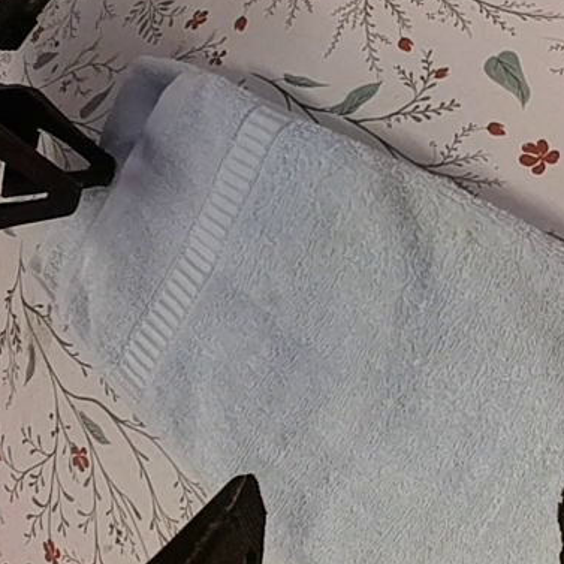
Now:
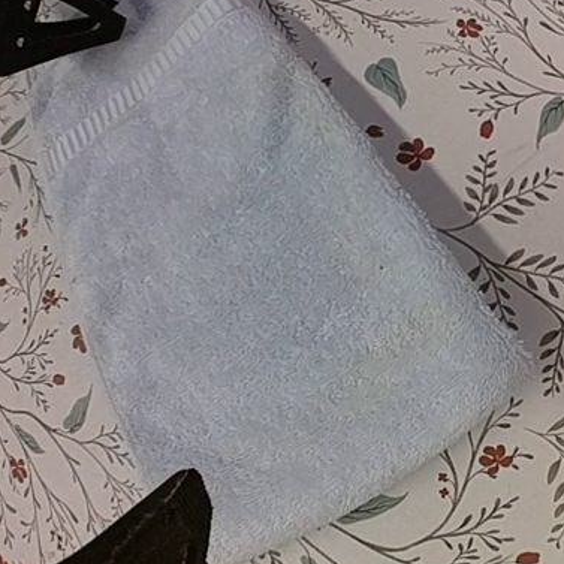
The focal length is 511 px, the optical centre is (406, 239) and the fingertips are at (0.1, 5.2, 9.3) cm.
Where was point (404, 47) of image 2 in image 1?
[526, 41]
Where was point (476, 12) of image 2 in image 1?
out of view
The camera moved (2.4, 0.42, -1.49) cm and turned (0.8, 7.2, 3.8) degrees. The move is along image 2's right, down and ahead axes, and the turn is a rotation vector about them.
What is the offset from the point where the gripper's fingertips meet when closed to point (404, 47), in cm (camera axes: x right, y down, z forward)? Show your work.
Same point in image 1: (526, 41)
Lens distortion: too large to triangulate
Estimated depth ≈ 25.8 cm
Right of the camera ≈ -0.1 cm
Down from the camera ≈ -10.2 cm
Offset = (right, down, depth) − fingertips = (-0.1, -10.2, 25.8) − (0.1, 5.2, 9.3) = (-0.2, -15.4, 16.5) cm
Between the fingers? no
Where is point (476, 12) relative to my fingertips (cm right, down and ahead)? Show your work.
Same point in image 1: out of view, so can't triangulate
Estimated depth ≈ 26.0 cm
Right of the camera ≈ 3.8 cm
Down from the camera ≈ -12.4 cm
Offset = (right, down, depth) − fingertips = (3.8, -12.4, 26.0) − (0.1, 5.2, 9.3) = (3.7, -17.6, 16.7) cm
Between the fingers? no
